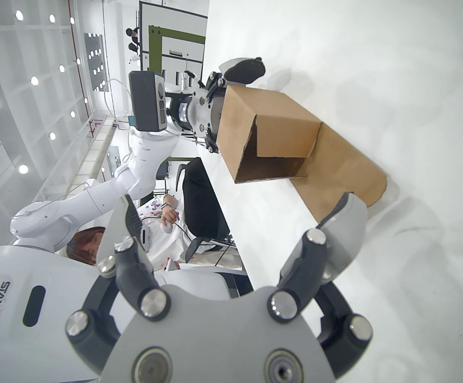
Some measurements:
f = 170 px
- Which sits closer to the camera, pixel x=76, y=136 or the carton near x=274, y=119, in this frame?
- That would be the carton near x=274, y=119.
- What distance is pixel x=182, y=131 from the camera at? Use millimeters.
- Roughly 312 mm from the viewpoint.
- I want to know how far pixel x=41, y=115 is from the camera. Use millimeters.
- Roughly 4309 mm from the viewpoint.
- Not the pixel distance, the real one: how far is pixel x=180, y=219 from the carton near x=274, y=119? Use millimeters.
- Close to 878 mm.
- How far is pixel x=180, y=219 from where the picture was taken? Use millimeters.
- Its depth is about 939 mm.
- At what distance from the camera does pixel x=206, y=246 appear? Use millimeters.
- Roughly 931 mm.
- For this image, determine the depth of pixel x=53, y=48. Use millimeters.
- It's roughly 4462 mm from the lens.
